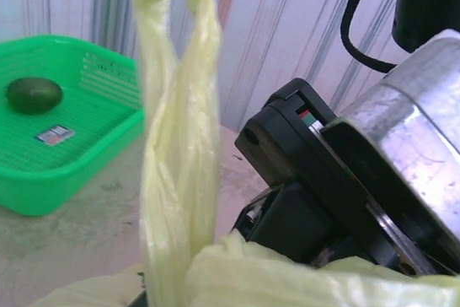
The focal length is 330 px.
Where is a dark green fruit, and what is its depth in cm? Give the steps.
Pixel: (32, 95)
Edges: (34, 78), (34, 114)
Size in pixels = 114 - 78 = 36 px
True size ≈ 5.9 cm
Distance from the camera = focal length * true size / size in pixels = 330 * 5.9 / 36 = 54.1 cm
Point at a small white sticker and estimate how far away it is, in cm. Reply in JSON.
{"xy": [58, 133], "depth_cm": 52.9}
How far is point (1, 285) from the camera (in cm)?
32.6
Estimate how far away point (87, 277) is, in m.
0.362
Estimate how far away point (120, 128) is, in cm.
43.7
